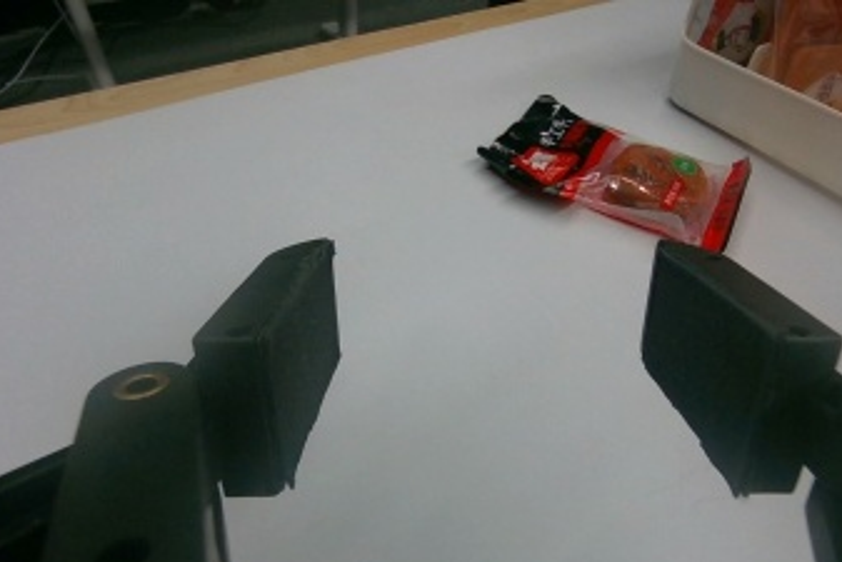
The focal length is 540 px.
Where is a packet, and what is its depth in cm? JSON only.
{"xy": [568, 156], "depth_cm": 34.2}
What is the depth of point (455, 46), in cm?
45.5
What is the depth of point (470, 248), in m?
0.291
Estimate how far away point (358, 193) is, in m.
0.312
